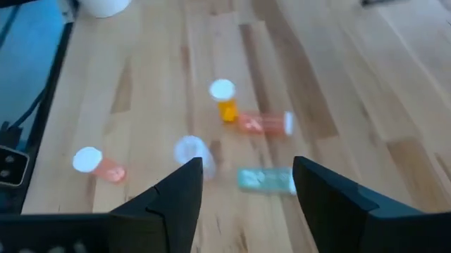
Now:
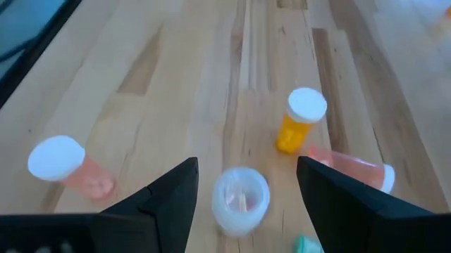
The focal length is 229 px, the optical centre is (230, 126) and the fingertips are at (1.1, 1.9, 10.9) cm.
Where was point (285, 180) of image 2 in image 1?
[231, 140]
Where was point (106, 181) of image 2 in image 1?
[120, 170]
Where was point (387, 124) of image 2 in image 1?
[297, 85]
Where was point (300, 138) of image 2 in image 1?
[232, 111]
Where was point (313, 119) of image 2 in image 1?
[228, 98]
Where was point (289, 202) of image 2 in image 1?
[234, 153]
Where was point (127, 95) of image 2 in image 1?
[118, 113]
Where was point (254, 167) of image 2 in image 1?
[210, 137]
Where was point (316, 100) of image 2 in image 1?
[228, 86]
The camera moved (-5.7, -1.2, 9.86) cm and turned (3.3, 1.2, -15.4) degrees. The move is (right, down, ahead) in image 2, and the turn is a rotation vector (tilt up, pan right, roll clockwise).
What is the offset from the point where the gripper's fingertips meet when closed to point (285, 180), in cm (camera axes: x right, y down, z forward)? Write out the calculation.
Match in image 1: (231, 140)
Lens distortion: small
With the camera's turn undone = (231, 140) rotated by (-3.3, -1.2, 15.4) degrees = (221, 152)
Disparity in x = 221 - 285 = -64 px
Pixels from centre = 221 - 230 = -9 px
Depth = (focal length * move right - pixels from centre * move ahead) / disparity = (229 * (-5.7) - (-9) * 9.86) / (-64) = (-1305.3 - (-88.74)) / (-64) = -1216.56 / (-64) = 19.0 cm
Right of the camera = (x - centre x) * depth / focal length = (285 - 230) * 19.0 / 229 = 4.6 cm
Down from the camera = (y - centre y) * depth / focal length = (180 - 126) * 19.0 / 229 = 4.5 cm
Offset = (right, down, depth) - fingertips = (4.6, 4.5, 19.0) - (1.1, 1.9, 10.9) = (3.5, 2.6, 8.1) cm
Would closing now pinch that exact spot? no
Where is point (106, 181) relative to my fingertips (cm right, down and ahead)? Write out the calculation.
Match in image 1: (120, 170)
Lens distortion: small
With the camera's turn undone = (120, 170) rotated by (-3.3, -1.2, 15.4) degrees = (103, 152)
Disparity in y = 152 - 181 = -29 px
Pixels from centre = 152 - 126 = 26 px
Depth = (focal length * move down - pixels from centre * move ahead) / disparity = (229 * (-1.2) - 26 * 9.86) / (-29) = (-274.8 - 256.36) / (-29) = -531.16 / (-29) = 18.3 cm
Right of the camera = (x - centre x) * depth / focal length = (106 - 230) * 18.3 / 229 = -9.9 cm
Down from the camera = (y - centre y) * depth / focal length = (181 - 126) * 18.3 / 229 = 4.4 cm
Offset = (right, down, depth) - fingertips = (-9.9, 4.4, 18.3) - (1.1, 1.9, 10.9) = (-11.0, 2.5, 7.4) cm
Would closing now pinch that exact spot? no
